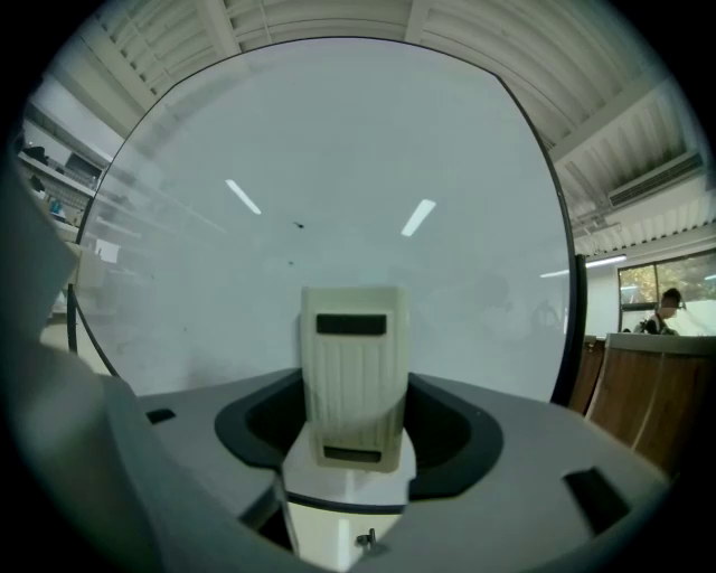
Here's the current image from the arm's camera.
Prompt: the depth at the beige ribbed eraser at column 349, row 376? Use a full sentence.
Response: The distance from the camera to the beige ribbed eraser at column 349, row 376 comes out to 77 mm.

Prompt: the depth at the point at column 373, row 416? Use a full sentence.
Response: The distance from the camera to the point at column 373, row 416 comes out to 73 mm.

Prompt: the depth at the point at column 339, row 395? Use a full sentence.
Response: The distance from the camera to the point at column 339, row 395 comes out to 76 mm.

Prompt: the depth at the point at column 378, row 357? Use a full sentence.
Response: The distance from the camera to the point at column 378, row 357 comes out to 77 mm.

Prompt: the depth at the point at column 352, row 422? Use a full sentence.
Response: The distance from the camera to the point at column 352, row 422 comes out to 73 mm.

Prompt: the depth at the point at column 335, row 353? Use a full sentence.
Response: The distance from the camera to the point at column 335, row 353 comes out to 79 mm.

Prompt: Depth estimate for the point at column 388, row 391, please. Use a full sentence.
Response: By my estimate, the point at column 388, row 391 is 75 mm from the camera.

